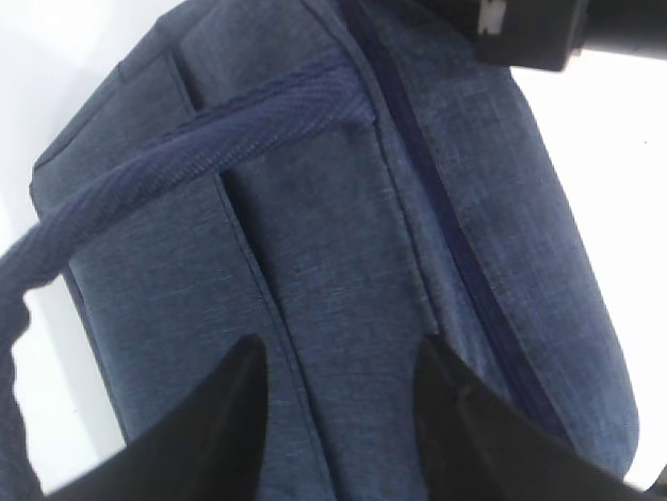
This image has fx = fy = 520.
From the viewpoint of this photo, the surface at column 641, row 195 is 50 centimeters away.
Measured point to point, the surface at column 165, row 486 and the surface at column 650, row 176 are 56 centimeters apart.
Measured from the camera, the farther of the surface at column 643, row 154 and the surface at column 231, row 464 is the surface at column 643, row 154.
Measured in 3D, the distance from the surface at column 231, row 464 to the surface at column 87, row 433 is 22 centimeters.
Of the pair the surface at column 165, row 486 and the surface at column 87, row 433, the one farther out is the surface at column 87, row 433.
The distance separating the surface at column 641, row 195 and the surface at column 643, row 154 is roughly 4 centimeters.
